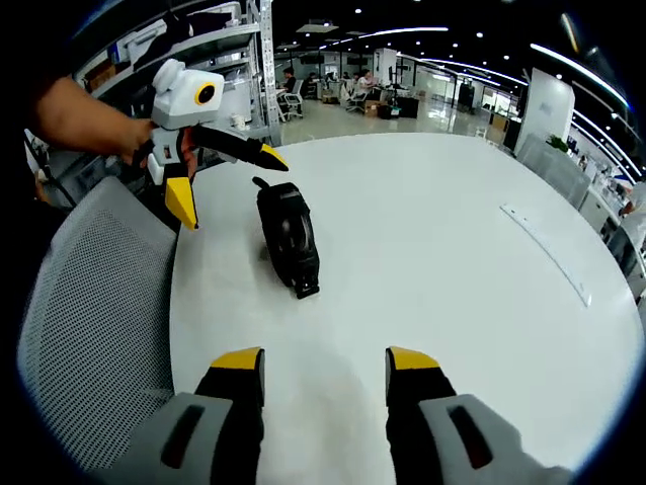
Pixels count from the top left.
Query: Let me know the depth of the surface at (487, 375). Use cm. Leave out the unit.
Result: 13.0
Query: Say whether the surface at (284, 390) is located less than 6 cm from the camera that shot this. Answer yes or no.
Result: No.
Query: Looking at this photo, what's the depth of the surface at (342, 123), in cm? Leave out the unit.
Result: 351.4
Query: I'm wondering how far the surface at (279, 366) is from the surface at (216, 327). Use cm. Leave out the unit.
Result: 7.8
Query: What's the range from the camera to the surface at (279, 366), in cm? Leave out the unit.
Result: 16.0
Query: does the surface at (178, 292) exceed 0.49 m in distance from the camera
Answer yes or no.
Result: No.
